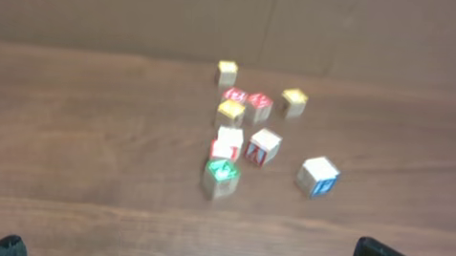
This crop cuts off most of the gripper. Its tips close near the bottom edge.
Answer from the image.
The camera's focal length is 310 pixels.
How far away along the pointing direction is the green-bordered block at pixel (220, 178) from the gripper fingertips?

0.219 m

tcp to the whitish block at pixel (318, 173) along the approach axis, how far

0.243 m

Must the jaws be moved left so they line up with the green-bordered block at pixel (220, 178)? Write 1 for yes and 0 for no.

0

How far to the side of the end effector does the whitish block at pixel (318, 173) lie?

0.159 m to the right

